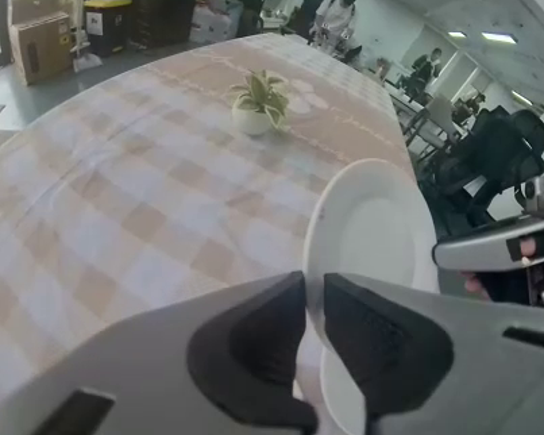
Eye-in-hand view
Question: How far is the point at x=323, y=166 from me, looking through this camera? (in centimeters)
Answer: 28.2

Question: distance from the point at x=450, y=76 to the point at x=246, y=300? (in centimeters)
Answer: 636.5

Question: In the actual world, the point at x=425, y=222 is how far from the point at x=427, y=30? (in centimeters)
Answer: 606.7

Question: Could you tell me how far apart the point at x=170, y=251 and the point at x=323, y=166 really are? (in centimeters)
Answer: 22.1

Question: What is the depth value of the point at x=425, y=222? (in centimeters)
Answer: 14.6

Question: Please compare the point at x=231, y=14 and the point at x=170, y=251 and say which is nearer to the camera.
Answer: point at x=170, y=251

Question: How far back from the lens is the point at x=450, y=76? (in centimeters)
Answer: 303.1

